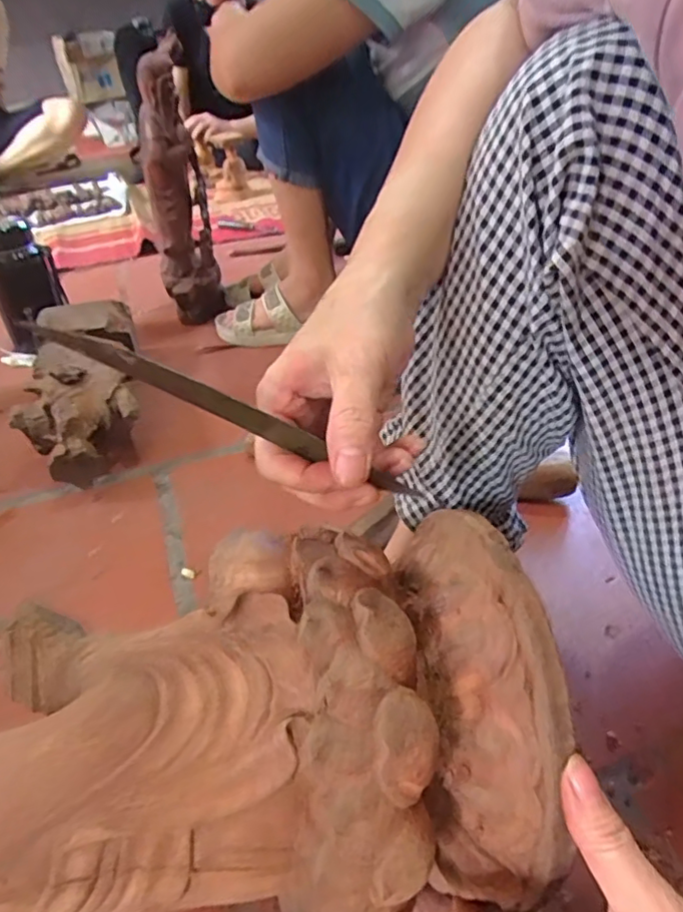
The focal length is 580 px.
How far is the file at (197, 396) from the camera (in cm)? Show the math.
Endpoints: (29, 321), (415, 497)
Actual span ≈ 19.3 cm
Span in the image = √((415 - 29)² + (497 - 321)²) = 424 px
Distance = focal length × actual span / span in the image = 580 × 19.3 / 424 = 26.4 cm
